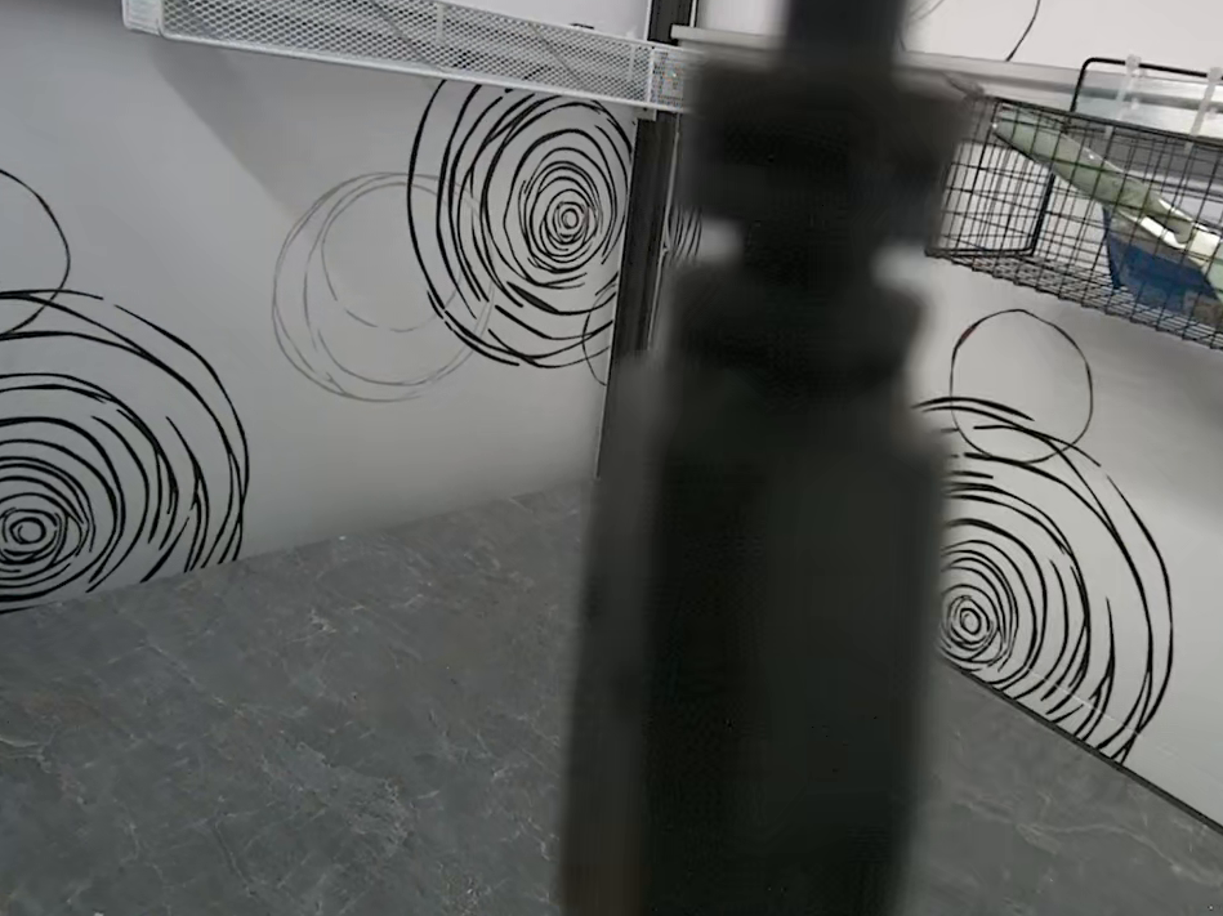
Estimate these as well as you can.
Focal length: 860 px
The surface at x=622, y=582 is 34 cm above the work surface.
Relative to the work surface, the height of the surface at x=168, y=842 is 0 cm.
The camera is 37 cm above the work surface.
